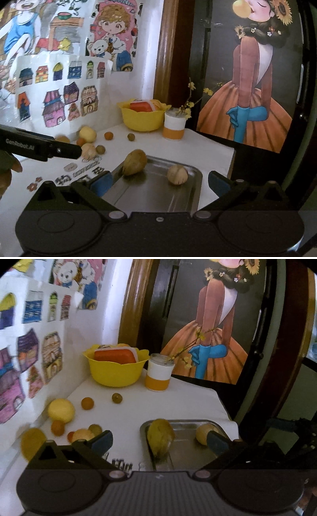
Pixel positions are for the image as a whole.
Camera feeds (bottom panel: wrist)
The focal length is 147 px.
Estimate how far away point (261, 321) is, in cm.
73.9
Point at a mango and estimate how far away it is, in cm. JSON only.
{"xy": [160, 440], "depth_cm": 25.4}
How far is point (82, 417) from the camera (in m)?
0.311
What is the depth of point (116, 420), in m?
0.329
